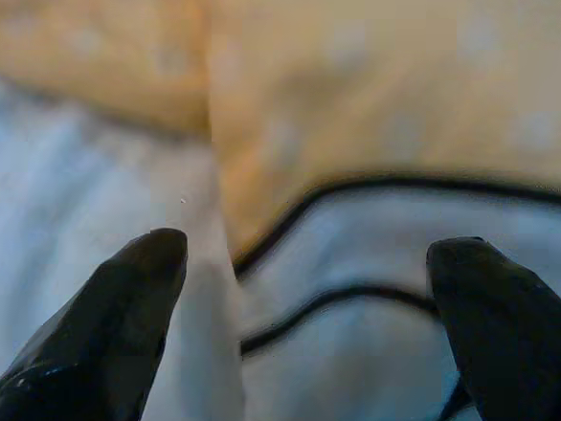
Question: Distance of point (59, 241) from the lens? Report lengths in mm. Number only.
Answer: 135

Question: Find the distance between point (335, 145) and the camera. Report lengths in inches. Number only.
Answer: 4.2

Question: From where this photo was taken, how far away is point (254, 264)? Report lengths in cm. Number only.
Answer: 11.5

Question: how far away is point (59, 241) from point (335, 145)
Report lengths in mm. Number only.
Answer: 101

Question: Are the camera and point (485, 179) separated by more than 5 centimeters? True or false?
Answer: True

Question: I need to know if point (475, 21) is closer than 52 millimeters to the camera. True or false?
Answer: False

